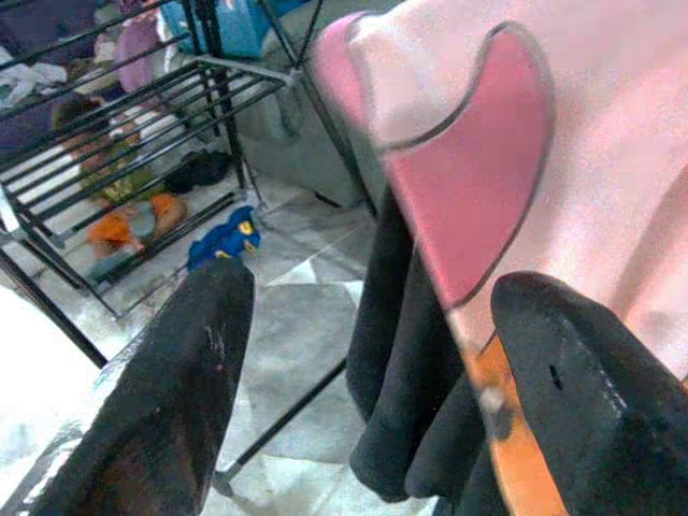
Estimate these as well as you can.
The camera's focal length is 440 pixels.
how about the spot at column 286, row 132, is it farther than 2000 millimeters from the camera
No.
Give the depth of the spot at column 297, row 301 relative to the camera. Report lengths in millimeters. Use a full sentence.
The spot at column 297, row 301 has a depth from the camera of 1007 millimeters.
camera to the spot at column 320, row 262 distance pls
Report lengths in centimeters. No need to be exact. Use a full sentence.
From the lens, the spot at column 320, row 262 is about 106 centimeters away.
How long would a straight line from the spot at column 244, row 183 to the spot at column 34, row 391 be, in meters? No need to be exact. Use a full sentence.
The spot at column 34, row 391 lies at a distance from the spot at column 244, row 183 of about 0.71 meters.
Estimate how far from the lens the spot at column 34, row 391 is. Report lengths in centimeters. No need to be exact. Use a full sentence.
Relative to the camera, the spot at column 34, row 391 sits at a depth of 99 centimeters.
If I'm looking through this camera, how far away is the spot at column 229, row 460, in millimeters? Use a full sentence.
The range from the camera to the spot at column 229, row 460 is 804 millimeters.
